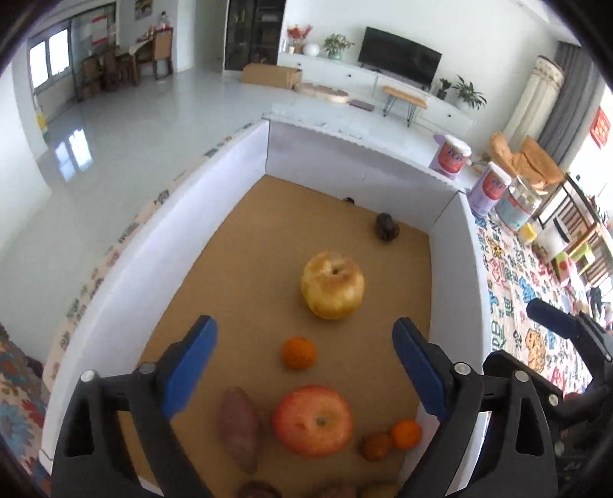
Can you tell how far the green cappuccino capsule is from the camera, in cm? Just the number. not found
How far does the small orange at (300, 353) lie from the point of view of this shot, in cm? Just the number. 19.3
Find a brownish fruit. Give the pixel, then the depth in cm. (377, 446), 14.6 cm
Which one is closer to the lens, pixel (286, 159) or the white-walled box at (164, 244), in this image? white-walled box at (164, 244)
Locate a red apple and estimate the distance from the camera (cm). (312, 421), 13.7 cm
